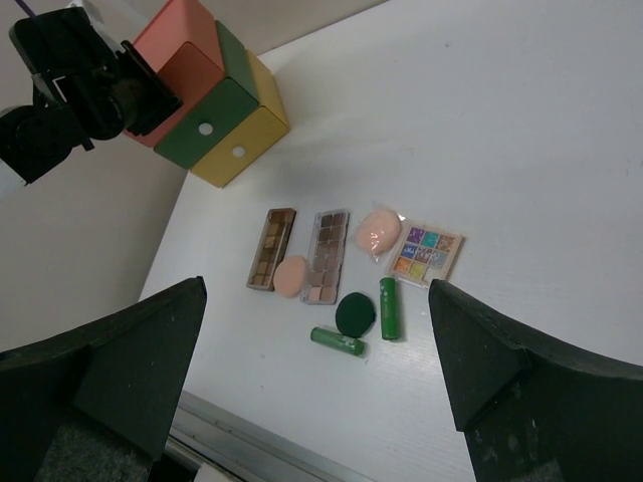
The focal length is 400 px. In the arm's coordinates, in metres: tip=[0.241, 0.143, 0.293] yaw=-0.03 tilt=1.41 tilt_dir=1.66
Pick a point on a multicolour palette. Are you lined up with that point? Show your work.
Multicolour palette: pixel (427, 252)
Where the gripper would land, going straight down: (515, 382)
Gap right in the picture ≈ -0.062 m
Gap up in the picture ≈ 0.141 m
Picture right, in the arm's axes = (cos(yaw), sin(yaw)) = (cos(-0.03), sin(-0.03)) = (1.000, -0.030)
Picture up, in the arm's axes = (-sin(yaw), cos(yaw)) = (0.030, 1.000)
Move = gap right × picture right + gap up × picture up = -0.062 × (1.000, -0.030) + 0.141 × (0.030, 1.000) = (-0.058, 0.143) m
New position = tip + move = (0.241, 0.143) + (-0.058, 0.143) = (0.183, 0.286) m
Distance to move = √((-0.058)² + 0.143²) = 0.154 m
Lined up (within 0.02 m)? 0.154 ≥ 0.02, so no
